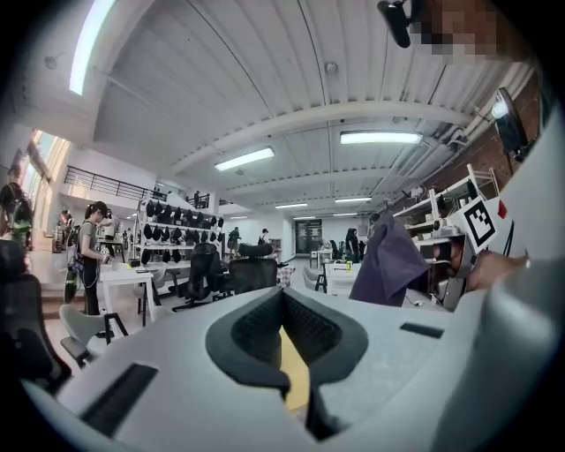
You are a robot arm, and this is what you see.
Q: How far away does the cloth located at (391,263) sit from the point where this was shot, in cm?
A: roughly 14.0 cm
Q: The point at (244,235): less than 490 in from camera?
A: yes
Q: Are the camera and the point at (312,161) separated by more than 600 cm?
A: no
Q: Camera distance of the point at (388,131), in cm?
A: roughly 126.0 cm
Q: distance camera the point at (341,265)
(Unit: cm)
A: roughly 172.5 cm
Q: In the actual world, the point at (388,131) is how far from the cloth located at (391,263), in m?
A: roughly 2.140 m
